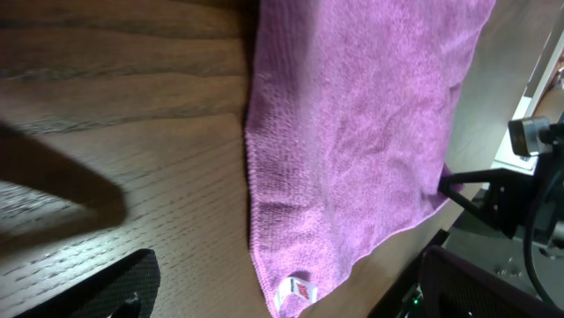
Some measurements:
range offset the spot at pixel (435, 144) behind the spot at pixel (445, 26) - 3.3 inches
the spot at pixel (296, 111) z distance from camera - 5.0 inches
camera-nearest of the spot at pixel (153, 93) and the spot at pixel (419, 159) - the spot at pixel (153, 93)
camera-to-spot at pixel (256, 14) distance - 4.2 inches
